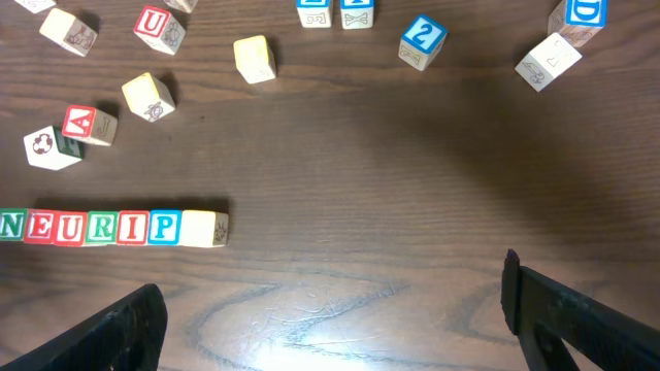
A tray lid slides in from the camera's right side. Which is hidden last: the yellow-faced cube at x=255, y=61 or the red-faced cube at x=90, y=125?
the red-faced cube
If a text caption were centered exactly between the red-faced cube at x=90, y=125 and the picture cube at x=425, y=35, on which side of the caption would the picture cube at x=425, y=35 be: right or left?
right
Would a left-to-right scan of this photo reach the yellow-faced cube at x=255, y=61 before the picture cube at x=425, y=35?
yes
